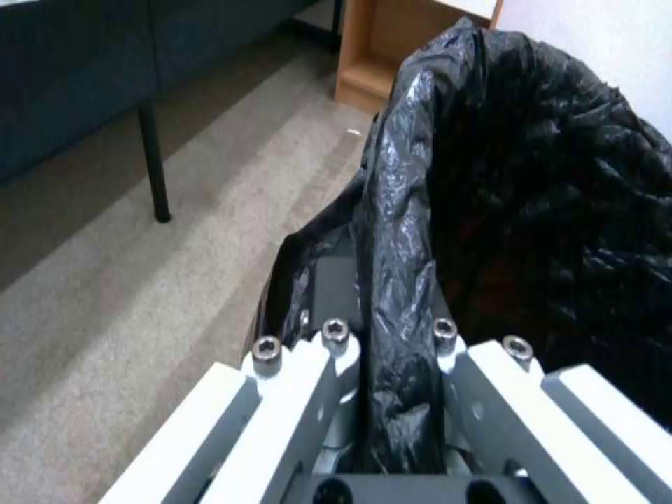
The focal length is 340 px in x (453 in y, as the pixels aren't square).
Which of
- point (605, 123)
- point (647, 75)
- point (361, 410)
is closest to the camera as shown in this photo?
point (361, 410)

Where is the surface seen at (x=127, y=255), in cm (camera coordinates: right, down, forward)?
(-34.6, 0.7, 57.0)

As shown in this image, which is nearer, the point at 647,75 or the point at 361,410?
the point at 361,410

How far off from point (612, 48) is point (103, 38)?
1386 mm

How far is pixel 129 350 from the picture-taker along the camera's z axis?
473 mm

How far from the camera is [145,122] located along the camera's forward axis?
1.798 feet

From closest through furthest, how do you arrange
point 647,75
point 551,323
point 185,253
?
1. point 551,323
2. point 185,253
3. point 647,75

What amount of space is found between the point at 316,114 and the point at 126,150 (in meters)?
0.489

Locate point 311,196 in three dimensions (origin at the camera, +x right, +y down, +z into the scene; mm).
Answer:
(-52, -89, 758)

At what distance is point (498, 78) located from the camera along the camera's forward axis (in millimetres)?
146

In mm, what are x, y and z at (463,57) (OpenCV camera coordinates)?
(48, -55, 129)

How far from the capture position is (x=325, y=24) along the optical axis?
1.390 m

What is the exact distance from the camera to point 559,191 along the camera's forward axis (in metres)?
0.184

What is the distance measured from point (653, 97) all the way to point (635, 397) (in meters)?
1.313

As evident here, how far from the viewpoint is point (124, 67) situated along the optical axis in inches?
17.72

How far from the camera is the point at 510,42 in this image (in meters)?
0.141

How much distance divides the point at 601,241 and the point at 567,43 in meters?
1.222

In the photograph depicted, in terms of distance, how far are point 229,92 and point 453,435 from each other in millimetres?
1024

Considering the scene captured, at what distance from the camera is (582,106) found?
16.3 cm

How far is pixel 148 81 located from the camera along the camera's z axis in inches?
19.55

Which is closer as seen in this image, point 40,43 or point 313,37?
point 40,43

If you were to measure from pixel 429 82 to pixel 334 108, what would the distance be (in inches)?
37.92

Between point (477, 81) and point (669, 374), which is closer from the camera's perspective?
point (477, 81)
